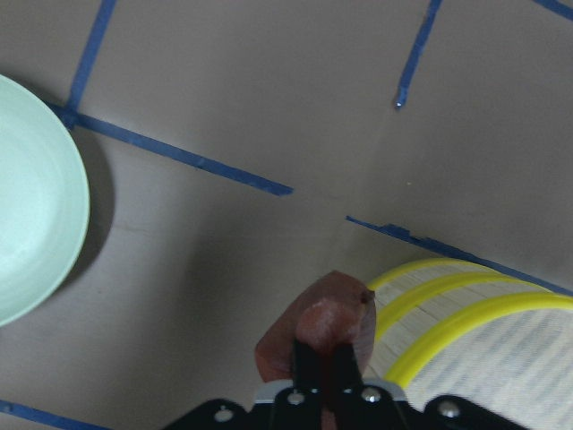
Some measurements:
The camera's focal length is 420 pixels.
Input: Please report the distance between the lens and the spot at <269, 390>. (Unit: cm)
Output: Approximately 12.3 cm
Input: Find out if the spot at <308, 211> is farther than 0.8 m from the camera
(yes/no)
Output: No
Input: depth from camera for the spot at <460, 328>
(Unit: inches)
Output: Approximately 9.6 in
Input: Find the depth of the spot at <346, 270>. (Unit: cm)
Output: Approximately 36.2 cm
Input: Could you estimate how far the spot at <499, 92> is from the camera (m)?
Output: Approximately 0.368 m
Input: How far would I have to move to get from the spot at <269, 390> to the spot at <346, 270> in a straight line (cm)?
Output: Approximately 24.6 cm
